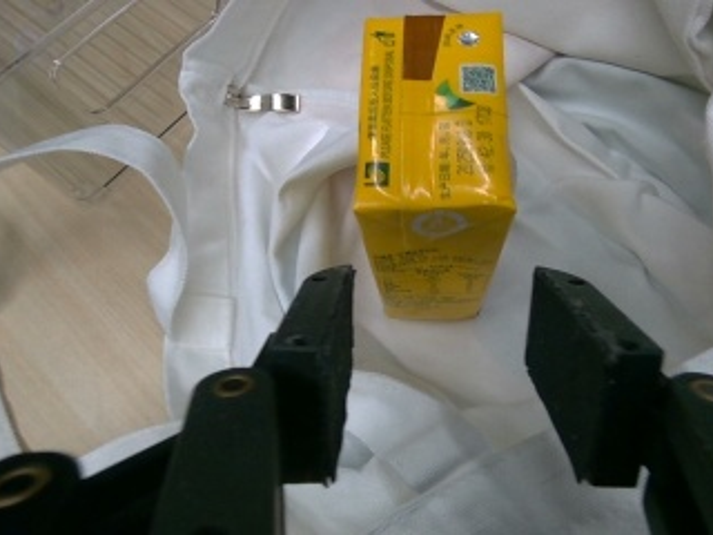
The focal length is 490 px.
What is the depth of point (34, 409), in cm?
21.3
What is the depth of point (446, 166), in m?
0.12
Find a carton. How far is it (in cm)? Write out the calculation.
Pixel: (435, 146)
Edge pixels: (357, 167), (511, 167)
Size in the image = 511 - 357 = 154 px
True size ~ 3.8 cm
Distance from the camera = focal length * true size / size in the image = 490 * 3.8 / 154 = 12.1 cm
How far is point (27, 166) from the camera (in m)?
0.26
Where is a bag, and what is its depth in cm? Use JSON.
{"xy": [638, 168], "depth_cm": 22.8}
